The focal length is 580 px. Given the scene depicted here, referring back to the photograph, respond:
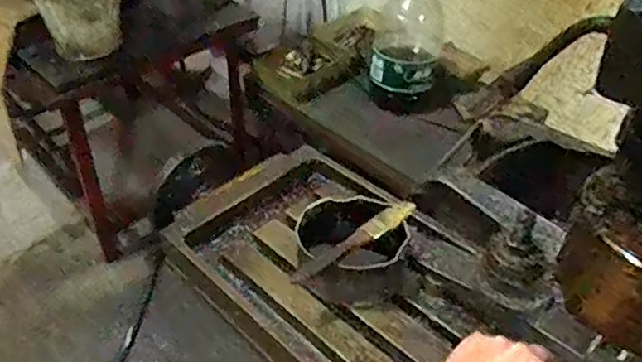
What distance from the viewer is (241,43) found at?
1706 millimetres

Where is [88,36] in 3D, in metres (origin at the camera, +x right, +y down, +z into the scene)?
(-0.558, -0.348, 1.333)

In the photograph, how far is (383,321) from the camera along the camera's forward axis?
23.24 inches

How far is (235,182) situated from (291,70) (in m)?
1.095

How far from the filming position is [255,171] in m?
0.741

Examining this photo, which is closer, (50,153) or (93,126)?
(50,153)

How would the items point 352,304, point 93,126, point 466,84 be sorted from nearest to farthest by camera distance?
point 352,304, point 466,84, point 93,126

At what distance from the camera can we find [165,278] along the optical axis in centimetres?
167.0

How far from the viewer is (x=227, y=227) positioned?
0.716 metres

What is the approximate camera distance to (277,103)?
72.66 inches

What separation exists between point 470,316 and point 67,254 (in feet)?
5.074

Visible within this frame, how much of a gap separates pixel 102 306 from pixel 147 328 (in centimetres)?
14.3

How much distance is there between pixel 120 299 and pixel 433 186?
1.189 metres

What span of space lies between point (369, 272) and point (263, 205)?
0.634 ft

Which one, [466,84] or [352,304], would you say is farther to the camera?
[466,84]

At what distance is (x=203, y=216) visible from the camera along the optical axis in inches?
27.11

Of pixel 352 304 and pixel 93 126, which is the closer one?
pixel 352 304

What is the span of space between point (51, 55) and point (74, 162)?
1.963 feet

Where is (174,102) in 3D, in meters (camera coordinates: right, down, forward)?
(-0.610, -0.328, 2.367)

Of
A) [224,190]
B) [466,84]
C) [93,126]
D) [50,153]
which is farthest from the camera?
[93,126]

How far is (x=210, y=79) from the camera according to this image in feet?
8.136

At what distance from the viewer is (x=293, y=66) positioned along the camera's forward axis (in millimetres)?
1765

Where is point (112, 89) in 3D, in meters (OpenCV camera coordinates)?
(-0.797, -0.352, 2.144)
